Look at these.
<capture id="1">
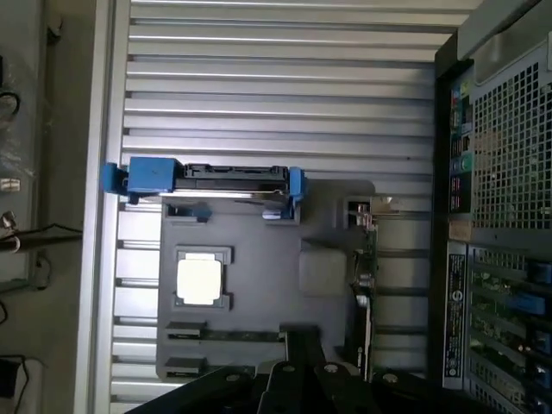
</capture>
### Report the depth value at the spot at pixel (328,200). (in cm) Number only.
34.3

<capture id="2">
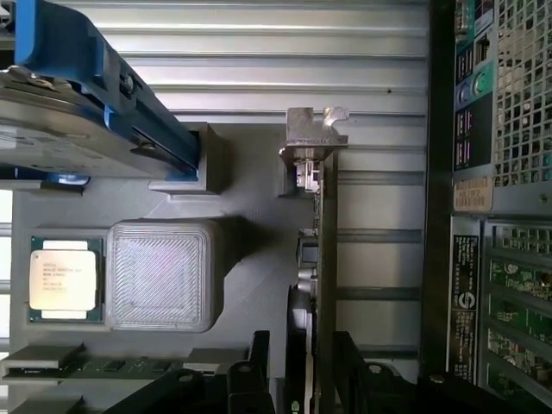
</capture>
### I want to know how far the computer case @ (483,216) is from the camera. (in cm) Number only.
18.6

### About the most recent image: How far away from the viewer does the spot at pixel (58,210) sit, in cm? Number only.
22.3

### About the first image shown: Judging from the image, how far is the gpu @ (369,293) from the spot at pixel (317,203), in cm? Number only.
11.0

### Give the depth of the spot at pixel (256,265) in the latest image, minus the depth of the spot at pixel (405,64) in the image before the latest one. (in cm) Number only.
-13.0

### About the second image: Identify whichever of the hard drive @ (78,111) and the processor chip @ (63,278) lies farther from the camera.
processor chip

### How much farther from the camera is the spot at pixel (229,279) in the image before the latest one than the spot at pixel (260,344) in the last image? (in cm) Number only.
22.4

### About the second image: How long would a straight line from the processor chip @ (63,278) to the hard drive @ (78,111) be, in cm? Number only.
15.5

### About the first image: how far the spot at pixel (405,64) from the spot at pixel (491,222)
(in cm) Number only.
18.7

